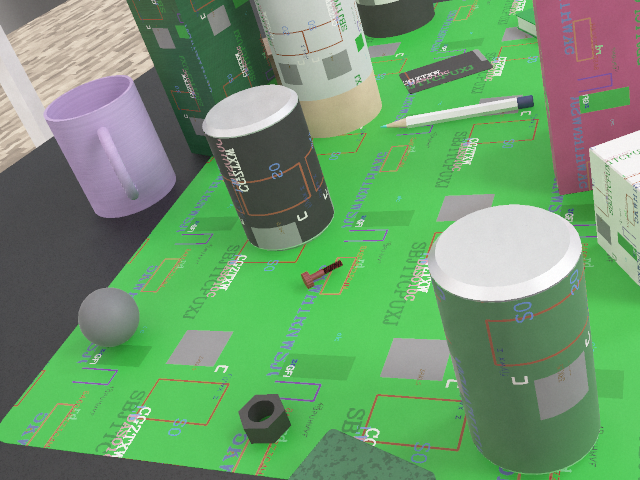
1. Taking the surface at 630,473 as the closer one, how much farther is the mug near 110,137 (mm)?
Approximately 291 mm.
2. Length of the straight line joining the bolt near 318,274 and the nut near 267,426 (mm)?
Looks like 142 mm.
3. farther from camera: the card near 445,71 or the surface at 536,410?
The card near 445,71, I'd say.
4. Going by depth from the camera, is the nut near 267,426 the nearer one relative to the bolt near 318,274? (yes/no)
Yes.
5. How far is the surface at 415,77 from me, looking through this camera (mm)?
It's 786 mm away.
